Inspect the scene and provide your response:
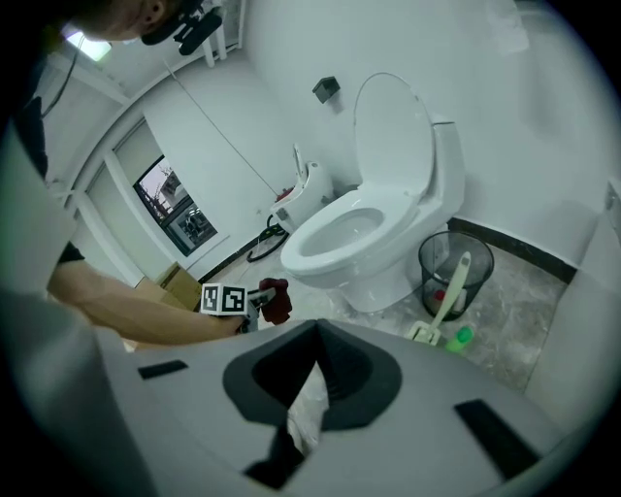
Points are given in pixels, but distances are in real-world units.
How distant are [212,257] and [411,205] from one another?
2396 mm

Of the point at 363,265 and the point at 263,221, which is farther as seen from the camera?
the point at 263,221

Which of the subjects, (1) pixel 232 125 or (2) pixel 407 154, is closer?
(2) pixel 407 154

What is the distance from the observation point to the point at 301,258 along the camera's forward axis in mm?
419

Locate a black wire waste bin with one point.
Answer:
[456,267]

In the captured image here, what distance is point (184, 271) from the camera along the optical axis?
4.453 ft

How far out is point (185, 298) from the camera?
125.0 cm

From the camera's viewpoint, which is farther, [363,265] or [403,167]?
[403,167]

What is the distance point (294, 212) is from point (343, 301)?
87.8cm

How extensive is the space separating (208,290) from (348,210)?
0.542 metres

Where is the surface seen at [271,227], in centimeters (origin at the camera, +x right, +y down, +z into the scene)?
(-62.8, -28.1, 195.4)

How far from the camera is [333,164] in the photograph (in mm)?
1404

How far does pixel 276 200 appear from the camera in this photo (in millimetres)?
1938

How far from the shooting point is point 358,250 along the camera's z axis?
0.331 m

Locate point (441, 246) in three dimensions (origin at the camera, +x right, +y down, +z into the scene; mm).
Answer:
(472, -7, 460)

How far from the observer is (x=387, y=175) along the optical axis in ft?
1.628

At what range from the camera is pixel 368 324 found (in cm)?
58.4

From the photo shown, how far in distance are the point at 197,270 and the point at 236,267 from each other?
76.9 centimetres
